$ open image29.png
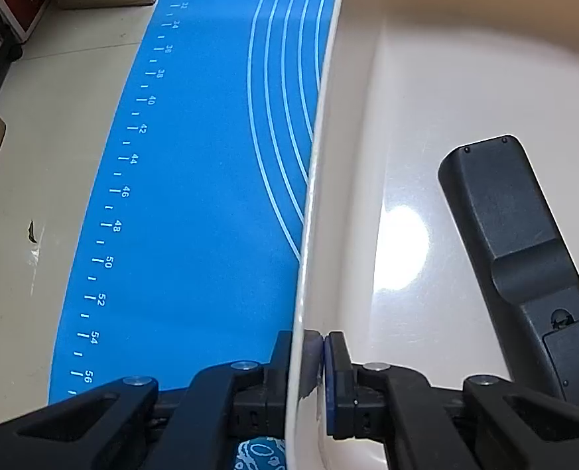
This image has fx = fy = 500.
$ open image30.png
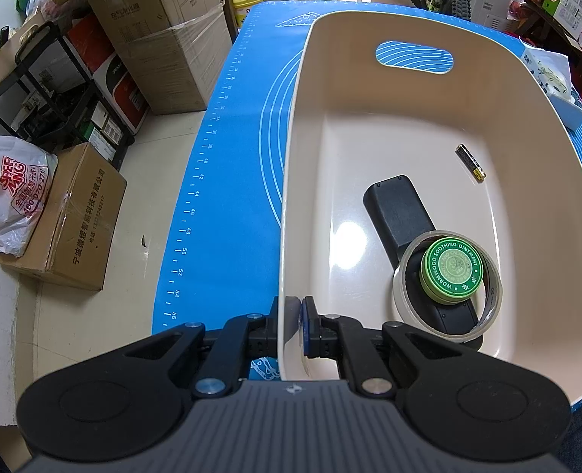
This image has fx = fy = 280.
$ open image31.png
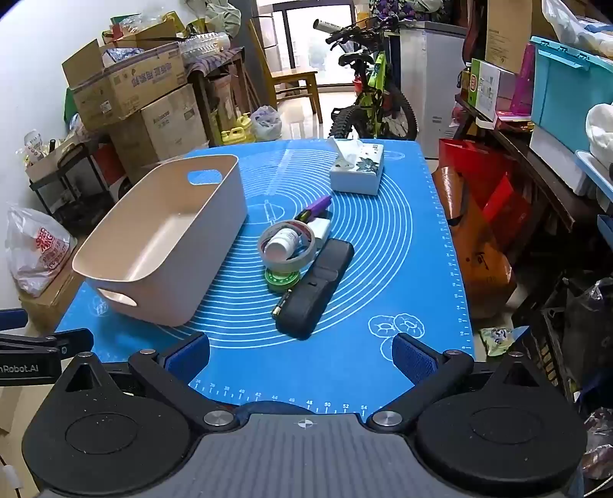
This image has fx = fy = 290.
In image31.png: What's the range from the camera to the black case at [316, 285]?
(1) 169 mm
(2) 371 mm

(2)

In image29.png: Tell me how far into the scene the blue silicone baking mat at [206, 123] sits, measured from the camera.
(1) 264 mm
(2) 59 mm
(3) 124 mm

(1)

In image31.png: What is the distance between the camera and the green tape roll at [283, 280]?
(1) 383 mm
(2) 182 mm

(1)

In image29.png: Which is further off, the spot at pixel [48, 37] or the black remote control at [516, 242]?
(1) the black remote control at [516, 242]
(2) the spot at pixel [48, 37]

(2)

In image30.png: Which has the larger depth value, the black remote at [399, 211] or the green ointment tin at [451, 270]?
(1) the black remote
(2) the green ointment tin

(1)

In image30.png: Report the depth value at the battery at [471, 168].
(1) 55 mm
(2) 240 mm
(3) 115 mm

(2)

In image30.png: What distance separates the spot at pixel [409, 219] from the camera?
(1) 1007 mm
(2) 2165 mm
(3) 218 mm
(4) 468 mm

(3)

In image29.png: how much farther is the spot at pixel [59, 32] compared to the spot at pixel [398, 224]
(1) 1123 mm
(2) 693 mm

(2)

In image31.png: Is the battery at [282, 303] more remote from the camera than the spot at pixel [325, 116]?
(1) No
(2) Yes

(1)

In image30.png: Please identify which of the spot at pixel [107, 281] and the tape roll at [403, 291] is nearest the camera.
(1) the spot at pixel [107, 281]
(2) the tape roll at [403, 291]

(2)

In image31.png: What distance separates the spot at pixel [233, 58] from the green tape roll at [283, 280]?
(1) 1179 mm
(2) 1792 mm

(2)

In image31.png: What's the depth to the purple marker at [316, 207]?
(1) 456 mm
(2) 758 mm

(1)

